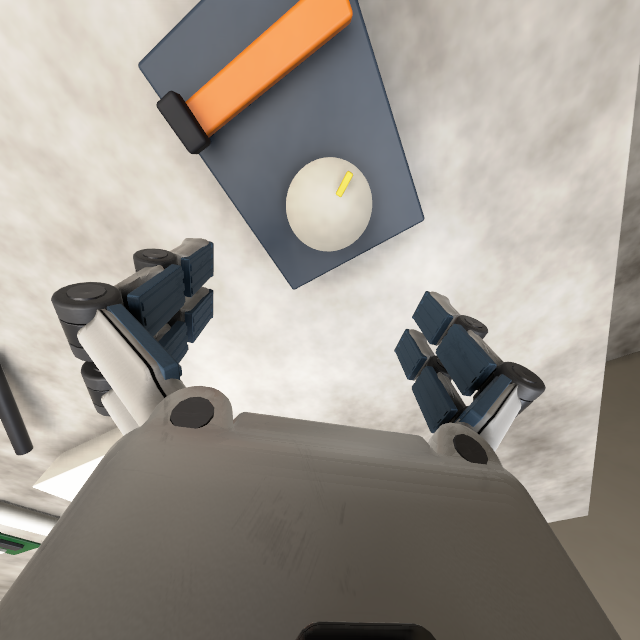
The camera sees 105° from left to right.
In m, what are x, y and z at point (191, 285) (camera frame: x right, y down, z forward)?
(-0.059, -0.016, 0.112)

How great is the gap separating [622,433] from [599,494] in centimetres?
31.1

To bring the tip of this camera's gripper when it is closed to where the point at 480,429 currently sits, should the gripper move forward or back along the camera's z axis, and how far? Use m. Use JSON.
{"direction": "back", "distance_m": 0.079}

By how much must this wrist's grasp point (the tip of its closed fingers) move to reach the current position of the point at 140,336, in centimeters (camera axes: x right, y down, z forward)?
(-4.4, 1.4, -8.6)

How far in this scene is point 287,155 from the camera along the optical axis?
0.487 feet

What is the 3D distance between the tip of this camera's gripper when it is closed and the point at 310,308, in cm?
11.2

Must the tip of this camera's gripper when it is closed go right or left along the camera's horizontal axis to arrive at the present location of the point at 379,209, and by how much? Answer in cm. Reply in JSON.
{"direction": "right", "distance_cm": 4.2}

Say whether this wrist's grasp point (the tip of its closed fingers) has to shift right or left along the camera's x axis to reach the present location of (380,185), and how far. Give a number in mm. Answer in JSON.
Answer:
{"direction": "right", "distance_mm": 41}

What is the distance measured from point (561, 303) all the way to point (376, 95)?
0.281m

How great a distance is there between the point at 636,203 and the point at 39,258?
63.52 inches

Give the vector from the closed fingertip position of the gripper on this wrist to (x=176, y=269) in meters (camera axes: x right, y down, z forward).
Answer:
(-0.054, -0.010, -0.053)

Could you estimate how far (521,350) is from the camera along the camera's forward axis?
0.297 metres

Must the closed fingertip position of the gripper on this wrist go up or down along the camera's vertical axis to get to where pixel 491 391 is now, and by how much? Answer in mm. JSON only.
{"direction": "down", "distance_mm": 33}

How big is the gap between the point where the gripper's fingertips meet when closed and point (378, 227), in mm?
74

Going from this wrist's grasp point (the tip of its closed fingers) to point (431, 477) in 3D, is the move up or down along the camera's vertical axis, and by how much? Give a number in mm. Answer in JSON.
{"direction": "down", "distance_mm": 41}

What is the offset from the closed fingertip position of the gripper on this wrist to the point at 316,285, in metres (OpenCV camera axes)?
(-0.001, -0.024, 0.097)

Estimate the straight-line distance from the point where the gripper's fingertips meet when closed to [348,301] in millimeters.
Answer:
112

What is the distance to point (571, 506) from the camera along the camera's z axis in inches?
21.97

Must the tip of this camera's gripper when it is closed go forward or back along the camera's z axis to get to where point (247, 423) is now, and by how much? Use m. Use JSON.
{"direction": "back", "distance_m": 0.096}

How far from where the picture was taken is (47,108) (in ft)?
0.554
